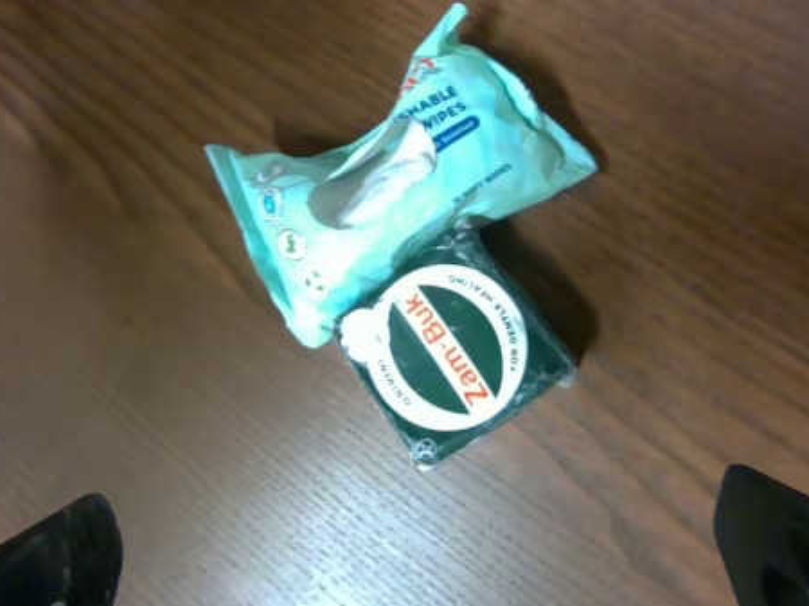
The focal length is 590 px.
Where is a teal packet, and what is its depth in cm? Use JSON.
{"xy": [466, 155], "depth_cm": 18.3}
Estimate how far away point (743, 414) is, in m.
0.193
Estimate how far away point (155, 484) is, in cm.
25.4
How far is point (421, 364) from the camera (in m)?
0.200
